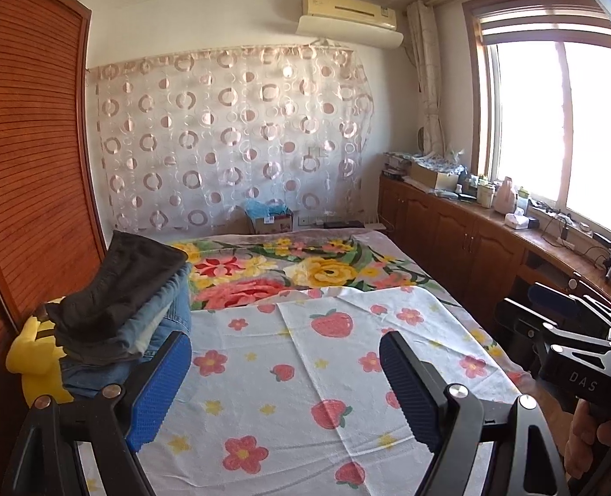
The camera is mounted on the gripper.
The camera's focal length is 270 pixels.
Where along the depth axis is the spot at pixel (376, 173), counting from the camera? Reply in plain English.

Around 7 feet.

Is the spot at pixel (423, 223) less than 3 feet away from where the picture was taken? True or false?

False.

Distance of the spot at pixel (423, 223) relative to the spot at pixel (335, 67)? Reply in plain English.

Roughly 4 feet in a straight line.

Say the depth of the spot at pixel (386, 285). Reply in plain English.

4 feet, roughly.

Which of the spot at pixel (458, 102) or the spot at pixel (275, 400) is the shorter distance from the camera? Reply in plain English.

The spot at pixel (275, 400) is nearer.

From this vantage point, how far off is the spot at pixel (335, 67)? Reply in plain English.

About 6 feet.

